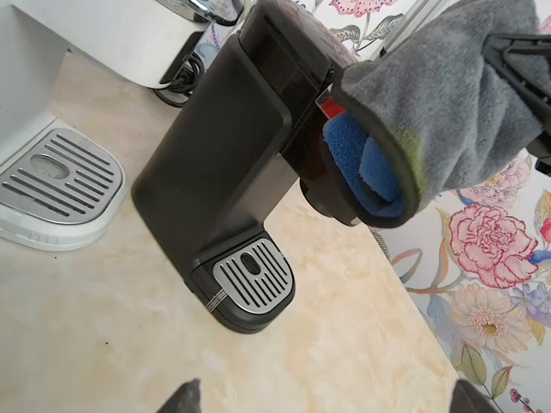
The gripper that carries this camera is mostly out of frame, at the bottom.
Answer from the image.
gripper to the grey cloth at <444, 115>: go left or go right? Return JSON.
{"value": "right"}

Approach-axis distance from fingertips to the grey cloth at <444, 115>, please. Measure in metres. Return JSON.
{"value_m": 0.138}

